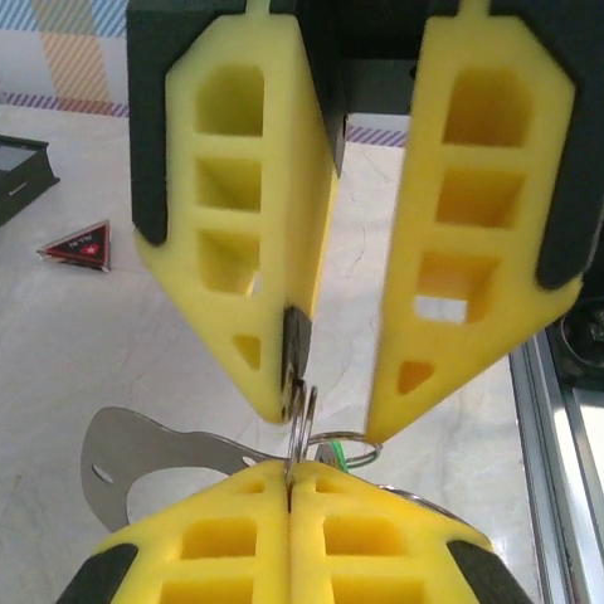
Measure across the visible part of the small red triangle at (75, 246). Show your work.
Physical span ≈ 5.3 cm
Edge pixels: (45, 246), (108, 246)
Span in the image = 108 − 45 = 63 px
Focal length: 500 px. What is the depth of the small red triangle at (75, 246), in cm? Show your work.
Distance from the camera = focal length × physical span ÷ span in the image = 500 × 5.3 ÷ 63 = 42.1 cm
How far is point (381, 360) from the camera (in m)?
0.074
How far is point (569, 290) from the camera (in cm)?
6.6
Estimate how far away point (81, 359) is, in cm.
33.9
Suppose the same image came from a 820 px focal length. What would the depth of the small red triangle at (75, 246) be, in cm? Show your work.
Distance from the camera = focal length × physical span ÷ span in the image = 820 × 5.3 ÷ 63 = 69.0 cm
